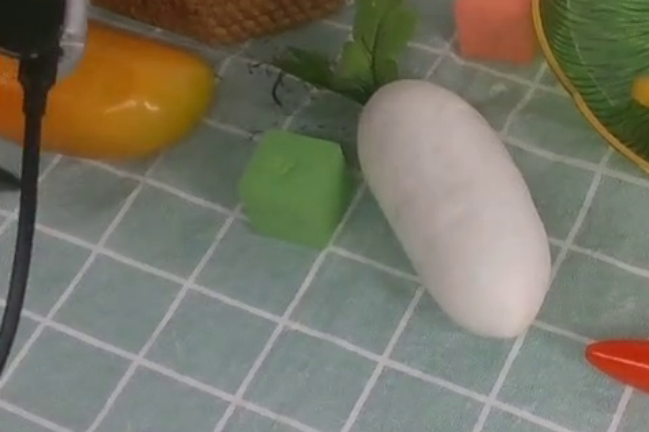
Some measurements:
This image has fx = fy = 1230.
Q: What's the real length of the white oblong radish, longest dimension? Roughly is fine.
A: Around 12 cm, longest side.
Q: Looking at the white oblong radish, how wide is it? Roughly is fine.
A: My estimate is 6 cm.
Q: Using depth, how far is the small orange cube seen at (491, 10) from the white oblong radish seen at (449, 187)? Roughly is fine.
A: roughly 12 cm
